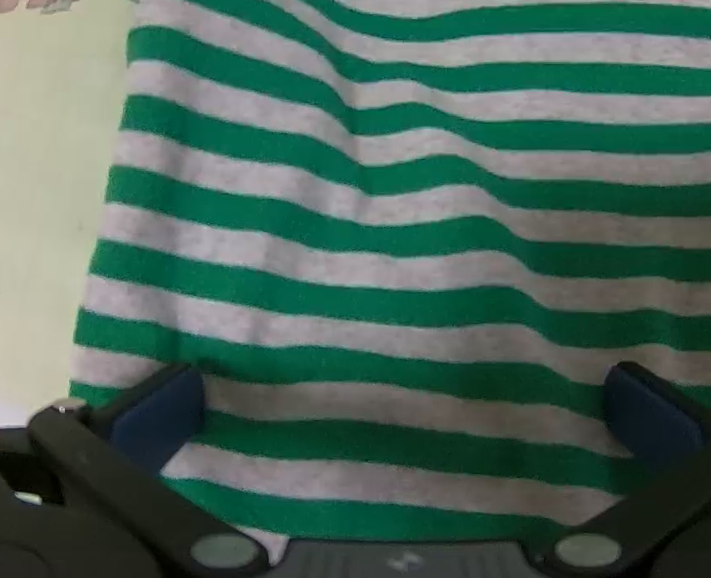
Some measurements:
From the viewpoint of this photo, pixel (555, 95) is 17.1 centimeters away.
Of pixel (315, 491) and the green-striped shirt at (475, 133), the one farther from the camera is the green-striped shirt at (475, 133).
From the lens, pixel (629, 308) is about 15.0 centimeters away.
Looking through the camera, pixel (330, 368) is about 15.3 centimeters away.
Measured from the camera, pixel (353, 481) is 14.3 centimeters away.
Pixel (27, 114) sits 20.7 centimeters from the camera.
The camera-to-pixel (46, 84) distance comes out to 21.1 centimeters.
